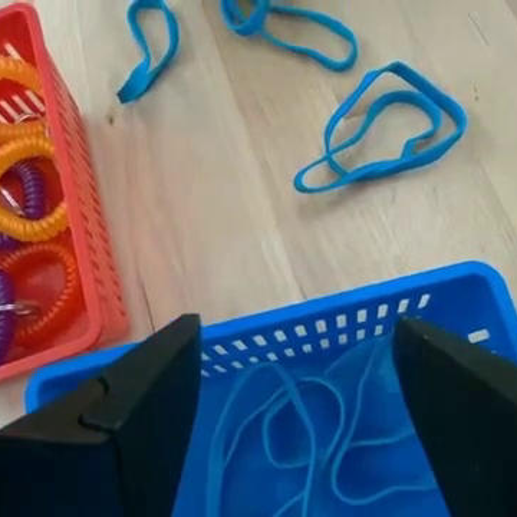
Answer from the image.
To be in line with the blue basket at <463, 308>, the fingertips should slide 5.6 cm to the right.
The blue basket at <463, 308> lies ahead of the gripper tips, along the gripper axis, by 4.1 cm.
